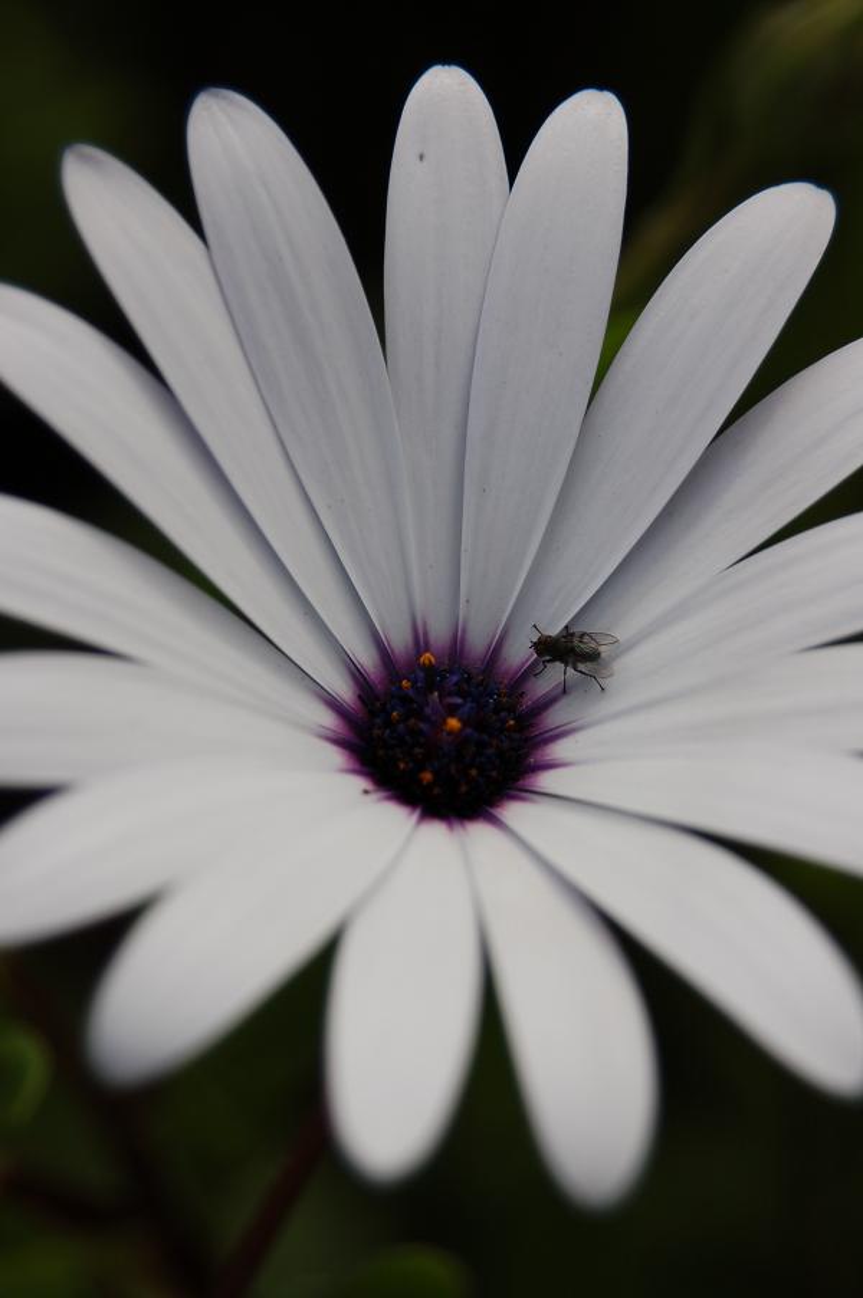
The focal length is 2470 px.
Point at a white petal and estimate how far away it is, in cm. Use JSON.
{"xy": [440, 309], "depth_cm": 12.2}
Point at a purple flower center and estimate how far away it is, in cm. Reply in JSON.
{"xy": [443, 738], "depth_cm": 12.6}
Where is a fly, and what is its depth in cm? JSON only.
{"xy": [574, 653], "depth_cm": 12.6}
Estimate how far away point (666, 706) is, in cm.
12.1
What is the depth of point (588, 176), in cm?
11.8
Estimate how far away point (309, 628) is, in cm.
12.5
